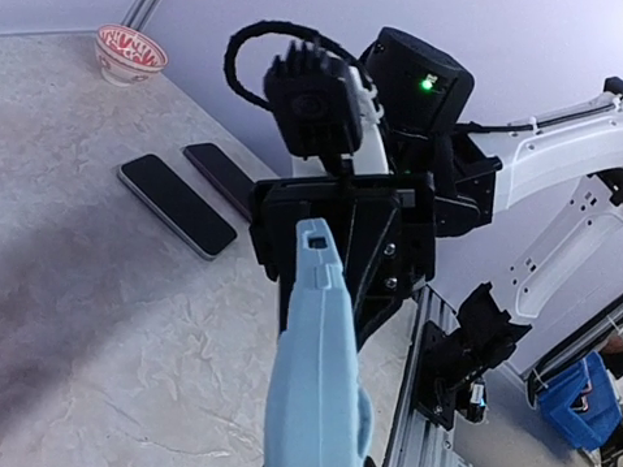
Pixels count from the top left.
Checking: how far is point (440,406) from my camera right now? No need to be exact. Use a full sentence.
The distance between the lens and point (440,406) is 0.53 m.
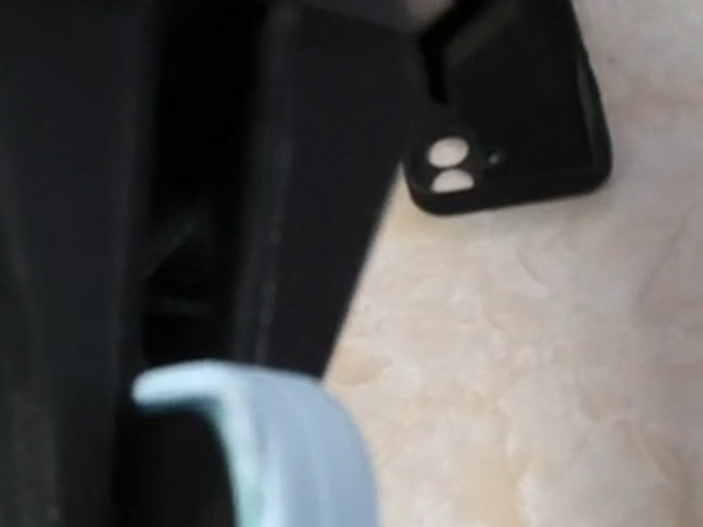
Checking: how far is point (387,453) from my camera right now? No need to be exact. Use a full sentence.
The distance between the lens and point (387,453) is 0.32 m.
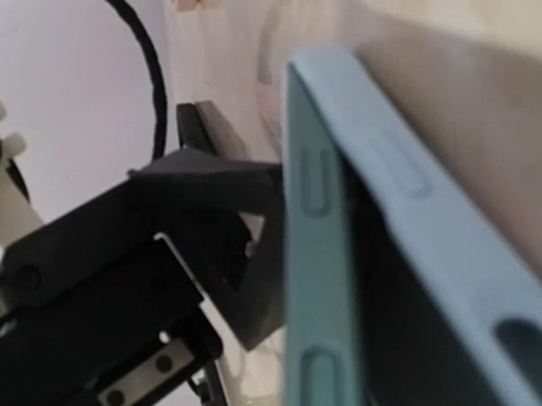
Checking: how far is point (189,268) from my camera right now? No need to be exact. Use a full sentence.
The distance between the lens and point (189,268) is 0.23 m.
